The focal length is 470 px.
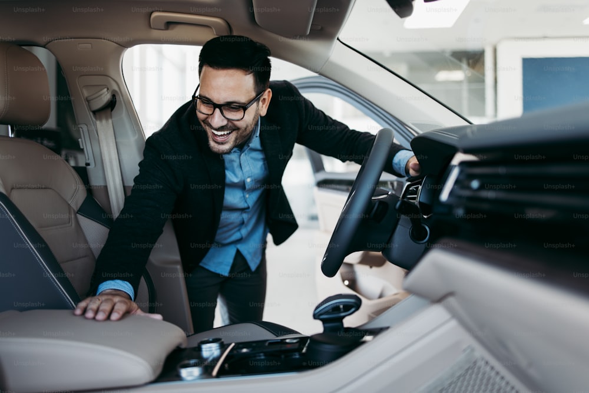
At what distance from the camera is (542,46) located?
3.85 feet

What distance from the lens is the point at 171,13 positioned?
1556 mm

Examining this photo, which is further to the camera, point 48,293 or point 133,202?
point 133,202

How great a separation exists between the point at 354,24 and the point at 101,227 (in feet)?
3.47

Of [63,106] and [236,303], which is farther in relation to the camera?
[63,106]

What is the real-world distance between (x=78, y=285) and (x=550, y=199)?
131 centimetres

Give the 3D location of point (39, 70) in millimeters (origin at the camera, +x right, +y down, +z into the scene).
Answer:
(-758, -373, 1409)

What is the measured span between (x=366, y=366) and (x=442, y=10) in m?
1.10

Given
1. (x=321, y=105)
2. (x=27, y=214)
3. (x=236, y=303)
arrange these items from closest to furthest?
(x=27, y=214) → (x=236, y=303) → (x=321, y=105)

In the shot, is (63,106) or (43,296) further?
(63,106)

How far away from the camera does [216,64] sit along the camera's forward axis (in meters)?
1.41

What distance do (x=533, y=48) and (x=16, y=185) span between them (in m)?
1.43

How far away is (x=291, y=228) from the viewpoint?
5.89ft

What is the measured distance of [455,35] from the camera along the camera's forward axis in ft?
5.11

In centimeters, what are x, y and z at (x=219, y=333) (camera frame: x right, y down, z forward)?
(-21, 38, 132)

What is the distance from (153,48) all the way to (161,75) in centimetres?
391

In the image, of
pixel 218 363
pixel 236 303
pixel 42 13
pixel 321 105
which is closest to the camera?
pixel 218 363

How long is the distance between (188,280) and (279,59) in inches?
34.5

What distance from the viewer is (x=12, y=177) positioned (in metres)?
1.32

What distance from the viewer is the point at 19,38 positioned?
5.21 ft

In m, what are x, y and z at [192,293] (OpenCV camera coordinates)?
(-0.38, 0.36, 1.78)

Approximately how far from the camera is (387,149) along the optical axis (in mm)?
1037

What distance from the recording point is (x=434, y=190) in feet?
3.53
